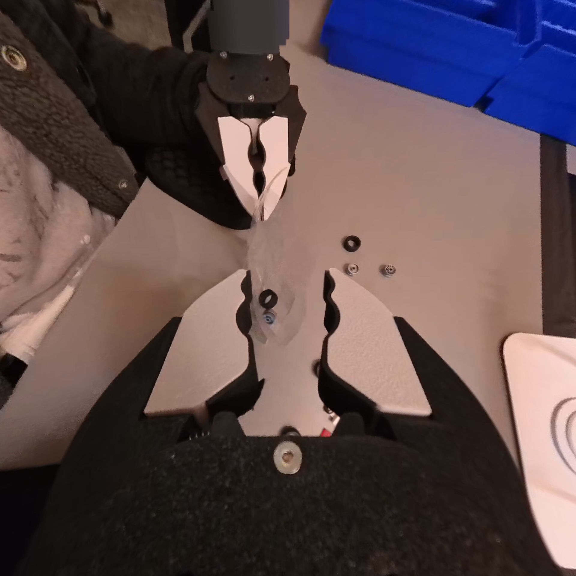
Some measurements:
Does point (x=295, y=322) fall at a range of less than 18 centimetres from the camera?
no

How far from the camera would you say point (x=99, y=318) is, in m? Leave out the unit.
0.268

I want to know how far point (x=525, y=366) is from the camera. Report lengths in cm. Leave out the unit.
29.0

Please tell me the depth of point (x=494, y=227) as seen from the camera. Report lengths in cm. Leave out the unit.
35.2

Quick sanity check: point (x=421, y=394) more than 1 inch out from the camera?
yes

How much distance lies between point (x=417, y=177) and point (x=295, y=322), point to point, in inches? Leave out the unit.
11.5

